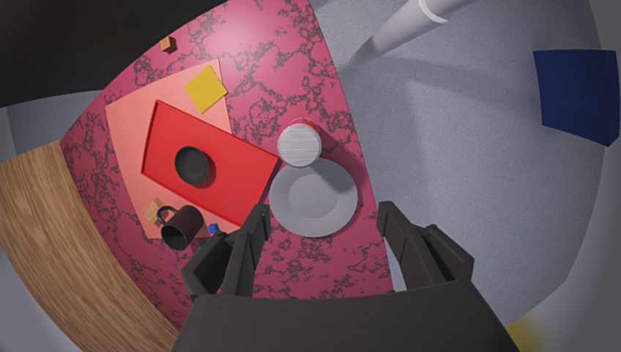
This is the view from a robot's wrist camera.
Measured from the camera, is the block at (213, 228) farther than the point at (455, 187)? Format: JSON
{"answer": false}

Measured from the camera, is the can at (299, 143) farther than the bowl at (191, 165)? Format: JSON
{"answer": false}

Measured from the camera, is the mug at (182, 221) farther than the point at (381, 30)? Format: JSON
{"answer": false}

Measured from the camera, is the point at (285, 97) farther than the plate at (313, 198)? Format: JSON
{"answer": false}

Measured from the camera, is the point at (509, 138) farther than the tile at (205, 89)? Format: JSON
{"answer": true}

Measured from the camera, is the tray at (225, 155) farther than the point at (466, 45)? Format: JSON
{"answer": false}

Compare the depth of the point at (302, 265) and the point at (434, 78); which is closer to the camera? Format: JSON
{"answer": "point at (302, 265)"}

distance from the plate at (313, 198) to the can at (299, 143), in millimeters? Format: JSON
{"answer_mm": 188}

